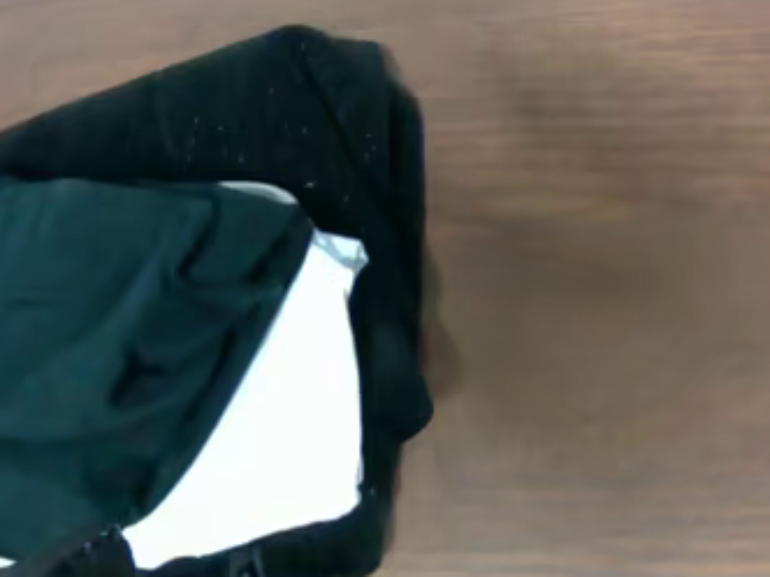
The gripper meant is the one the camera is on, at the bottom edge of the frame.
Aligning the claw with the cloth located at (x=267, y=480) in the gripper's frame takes 0.076 m to the left and 0.111 m down.
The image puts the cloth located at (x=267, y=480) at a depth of 0.276 m.
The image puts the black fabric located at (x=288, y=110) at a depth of 0.355 m.
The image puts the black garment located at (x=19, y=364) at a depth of 0.243 m.
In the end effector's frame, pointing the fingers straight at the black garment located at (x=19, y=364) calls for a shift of 0.148 m to the left and 0.056 m down.
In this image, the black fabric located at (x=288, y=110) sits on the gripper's left.
